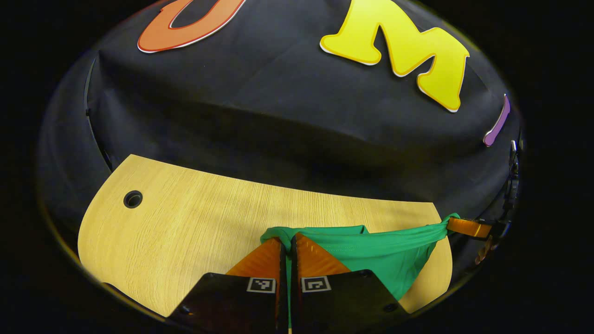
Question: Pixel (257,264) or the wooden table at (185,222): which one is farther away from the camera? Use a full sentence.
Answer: Of pixel (257,264) and the wooden table at (185,222), the camera is farther from the wooden table at (185,222).

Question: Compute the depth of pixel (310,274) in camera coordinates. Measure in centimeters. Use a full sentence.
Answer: The range from the camera to pixel (310,274) is 7.1 centimeters.

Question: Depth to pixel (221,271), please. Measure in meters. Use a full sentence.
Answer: From where the picture was taken, pixel (221,271) is about 0.162 meters away.

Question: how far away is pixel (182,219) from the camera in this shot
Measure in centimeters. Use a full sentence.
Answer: Pixel (182,219) has a depth from the camera of 20.4 centimeters.

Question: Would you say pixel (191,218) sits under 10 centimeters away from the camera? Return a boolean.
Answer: False

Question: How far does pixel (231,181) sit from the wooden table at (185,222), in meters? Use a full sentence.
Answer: The vector from the wooden table at (185,222) to pixel (231,181) has a length of 0.156 meters.

